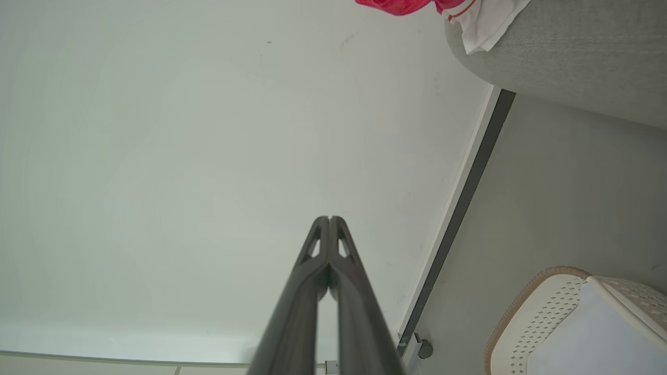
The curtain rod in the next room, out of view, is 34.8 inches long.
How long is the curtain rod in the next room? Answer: 34.8 inches
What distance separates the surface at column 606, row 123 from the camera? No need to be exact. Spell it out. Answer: four hundred twelve millimetres
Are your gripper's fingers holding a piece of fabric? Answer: No, they aren't.
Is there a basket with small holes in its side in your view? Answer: Yes, there is.
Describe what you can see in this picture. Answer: Your closed grey gripper points over a plain pale surface with a dark strip along its edge, with red and white fabric on something grey at the top right and a white perforated basket at the bottom right.
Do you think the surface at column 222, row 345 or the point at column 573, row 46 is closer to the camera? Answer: the point at column 573, row 46
